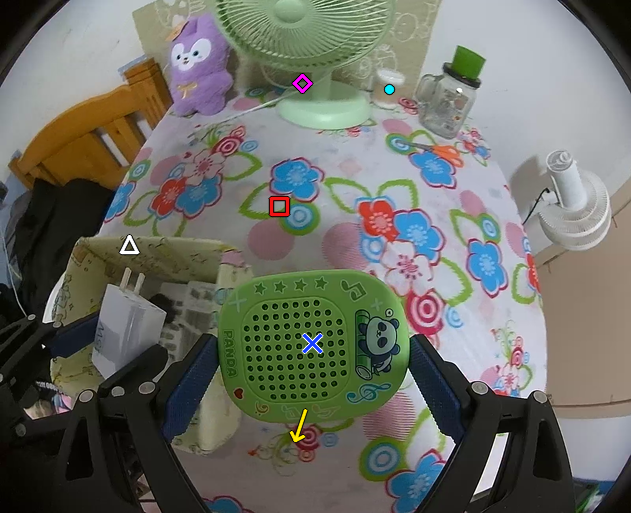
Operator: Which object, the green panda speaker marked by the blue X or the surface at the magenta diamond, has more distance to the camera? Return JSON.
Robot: {"estimate": "surface at the magenta diamond"}
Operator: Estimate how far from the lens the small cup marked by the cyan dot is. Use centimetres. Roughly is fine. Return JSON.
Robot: {"estimate_cm": 34}
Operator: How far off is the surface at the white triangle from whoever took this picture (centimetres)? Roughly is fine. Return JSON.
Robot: {"estimate_cm": 17}
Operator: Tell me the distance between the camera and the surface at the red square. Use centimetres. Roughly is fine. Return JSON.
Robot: {"estimate_cm": 29}
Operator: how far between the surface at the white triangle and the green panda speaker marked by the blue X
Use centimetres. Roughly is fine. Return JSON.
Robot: {"estimate_cm": 18}
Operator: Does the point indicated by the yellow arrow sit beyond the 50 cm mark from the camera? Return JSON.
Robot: {"estimate": false}
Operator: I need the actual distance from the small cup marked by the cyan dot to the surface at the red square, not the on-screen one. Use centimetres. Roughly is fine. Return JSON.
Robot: {"estimate_cm": 32}
